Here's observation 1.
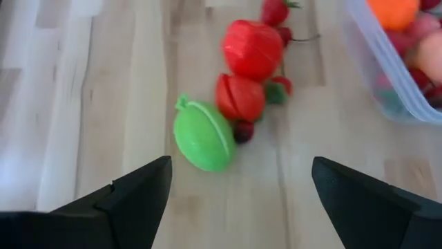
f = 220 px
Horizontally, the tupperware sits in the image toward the right.
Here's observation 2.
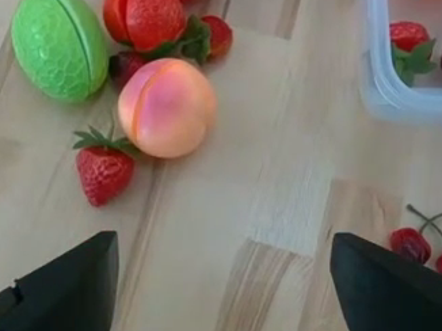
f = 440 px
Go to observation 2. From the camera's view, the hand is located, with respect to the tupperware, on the left.
